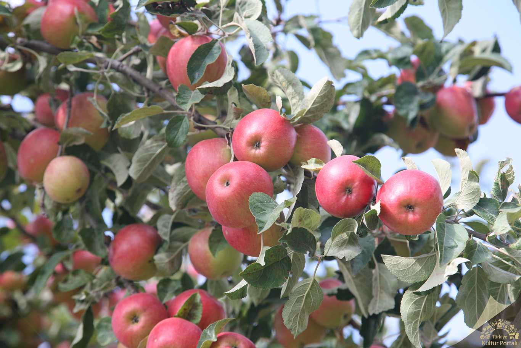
the ripe red apple at [236, 192] est. width (inches) = 2.9
distance camera to the ripe red apple at [236, 192] (inches) = 32.2
